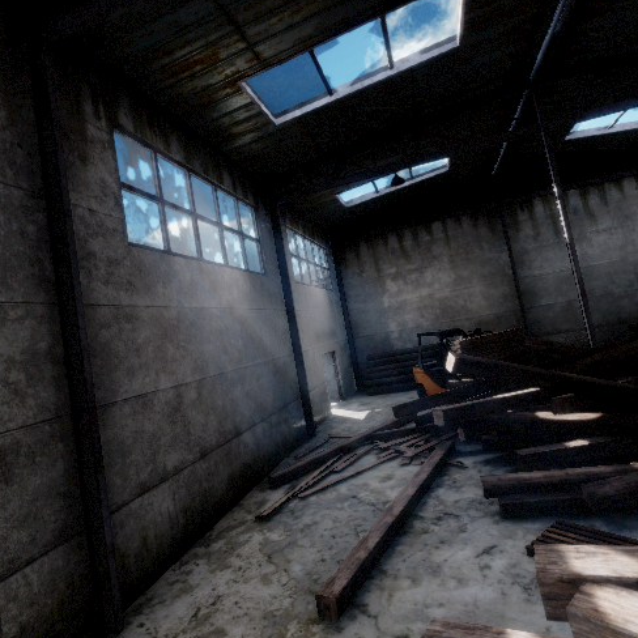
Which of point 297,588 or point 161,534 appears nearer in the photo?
point 297,588

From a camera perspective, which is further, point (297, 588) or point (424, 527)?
point (424, 527)

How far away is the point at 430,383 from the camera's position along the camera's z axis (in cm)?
1429

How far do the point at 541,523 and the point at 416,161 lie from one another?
31.0 ft

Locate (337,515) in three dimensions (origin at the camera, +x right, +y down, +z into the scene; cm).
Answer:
(31, 317, 695)

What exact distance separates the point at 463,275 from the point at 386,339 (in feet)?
15.3

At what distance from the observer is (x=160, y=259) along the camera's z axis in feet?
23.6

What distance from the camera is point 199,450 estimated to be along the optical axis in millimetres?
7394

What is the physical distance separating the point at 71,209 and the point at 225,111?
488cm

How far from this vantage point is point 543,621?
3943 mm

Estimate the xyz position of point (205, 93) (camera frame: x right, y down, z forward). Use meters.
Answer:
(-2.23, -4.47, 8.07)

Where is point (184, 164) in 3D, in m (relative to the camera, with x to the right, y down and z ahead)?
(-2.79, -3.25, 8.60)

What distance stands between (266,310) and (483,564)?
7791 mm

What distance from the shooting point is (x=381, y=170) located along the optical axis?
12000 millimetres

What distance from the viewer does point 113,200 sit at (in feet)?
20.7

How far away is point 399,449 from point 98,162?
8040 mm

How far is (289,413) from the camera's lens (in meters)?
11.6

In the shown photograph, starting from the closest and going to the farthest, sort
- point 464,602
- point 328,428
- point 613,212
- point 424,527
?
point 464,602 → point 424,527 → point 328,428 → point 613,212

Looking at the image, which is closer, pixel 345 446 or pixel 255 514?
pixel 255 514

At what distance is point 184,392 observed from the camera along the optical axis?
23.9ft

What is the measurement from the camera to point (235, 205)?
35.5 feet

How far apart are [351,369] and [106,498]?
15447mm

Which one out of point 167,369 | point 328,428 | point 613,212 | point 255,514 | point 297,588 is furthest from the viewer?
point 613,212
